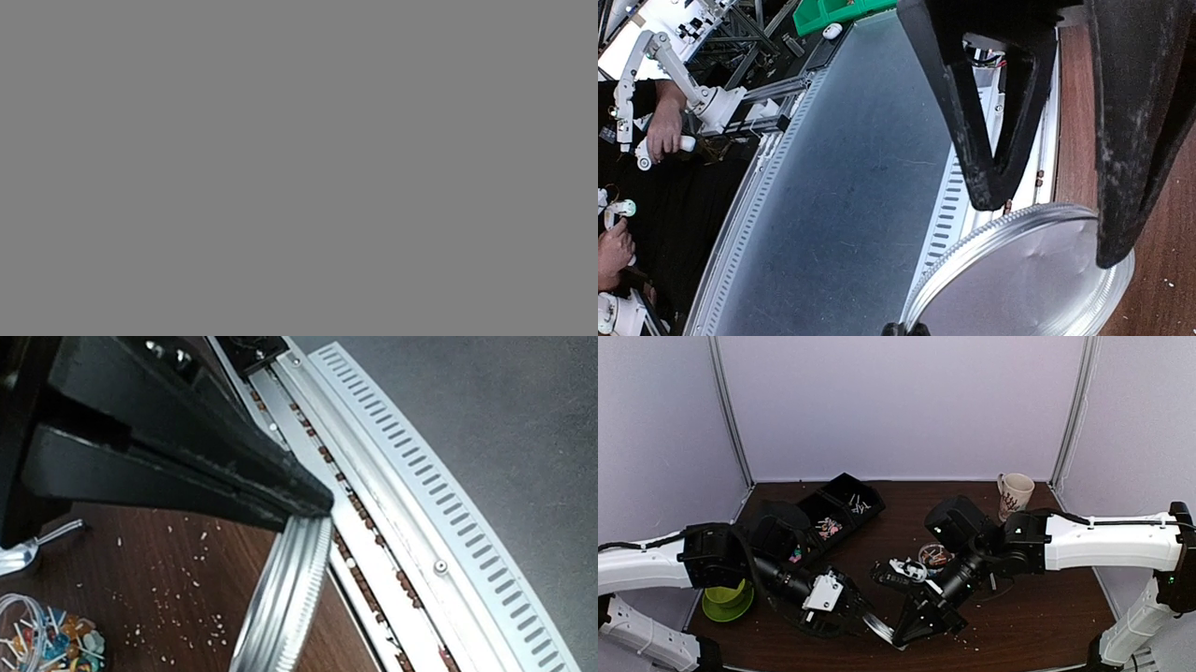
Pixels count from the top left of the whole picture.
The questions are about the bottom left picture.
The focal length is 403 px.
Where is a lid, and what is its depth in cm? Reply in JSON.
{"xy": [271, 638], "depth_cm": 8.4}
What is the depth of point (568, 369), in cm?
31.8
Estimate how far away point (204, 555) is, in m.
0.37
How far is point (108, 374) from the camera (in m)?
0.08
